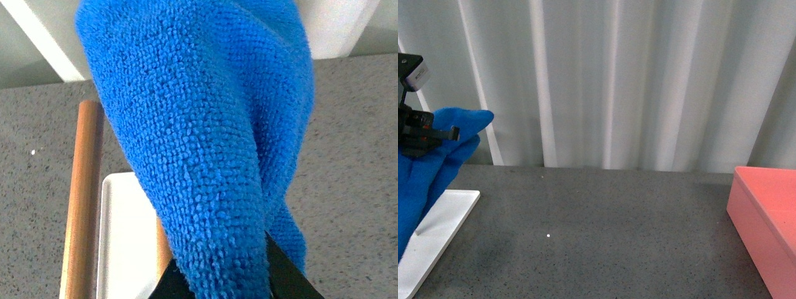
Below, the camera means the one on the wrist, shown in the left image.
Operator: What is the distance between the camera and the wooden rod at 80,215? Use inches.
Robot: 5.6
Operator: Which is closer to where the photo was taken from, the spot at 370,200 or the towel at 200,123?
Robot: towel at 200,123
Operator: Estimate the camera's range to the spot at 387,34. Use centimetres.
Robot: 37.5
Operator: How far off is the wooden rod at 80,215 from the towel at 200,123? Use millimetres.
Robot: 97
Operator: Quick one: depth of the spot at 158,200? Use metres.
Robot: 0.072
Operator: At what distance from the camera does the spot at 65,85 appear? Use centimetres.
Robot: 36.9
